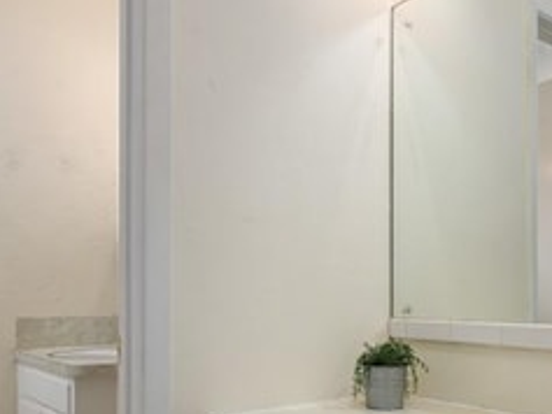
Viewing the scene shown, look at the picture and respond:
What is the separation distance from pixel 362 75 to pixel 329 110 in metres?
0.16

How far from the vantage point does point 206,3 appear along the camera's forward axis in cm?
145

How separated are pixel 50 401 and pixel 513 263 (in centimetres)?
164

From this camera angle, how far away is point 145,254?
1283mm

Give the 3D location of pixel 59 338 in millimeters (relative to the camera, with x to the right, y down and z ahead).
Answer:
(-893, 571, 2717)

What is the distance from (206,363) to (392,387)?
45cm

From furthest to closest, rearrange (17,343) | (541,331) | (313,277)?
(17,343) → (313,277) → (541,331)

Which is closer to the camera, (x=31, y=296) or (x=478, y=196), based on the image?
(x=478, y=196)

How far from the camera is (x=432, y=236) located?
1626mm

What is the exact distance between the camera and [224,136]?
1437 millimetres

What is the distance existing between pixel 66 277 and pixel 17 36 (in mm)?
995

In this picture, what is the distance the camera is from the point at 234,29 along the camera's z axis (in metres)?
1.48

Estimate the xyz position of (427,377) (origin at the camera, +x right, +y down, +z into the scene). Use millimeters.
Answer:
(403, 454, 1568)

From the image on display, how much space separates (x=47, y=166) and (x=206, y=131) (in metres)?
1.58

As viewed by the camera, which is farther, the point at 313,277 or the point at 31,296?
the point at 31,296

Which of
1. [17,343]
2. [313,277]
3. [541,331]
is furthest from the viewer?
[17,343]

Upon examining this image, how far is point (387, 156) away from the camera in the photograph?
1.73 m

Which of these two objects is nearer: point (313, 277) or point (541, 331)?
point (541, 331)

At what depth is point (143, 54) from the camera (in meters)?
1.34

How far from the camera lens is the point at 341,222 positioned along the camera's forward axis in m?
1.61

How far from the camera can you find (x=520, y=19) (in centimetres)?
150

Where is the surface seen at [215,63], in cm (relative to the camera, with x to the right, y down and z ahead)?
(-12, -30, 145)

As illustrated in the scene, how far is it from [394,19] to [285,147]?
1.80ft
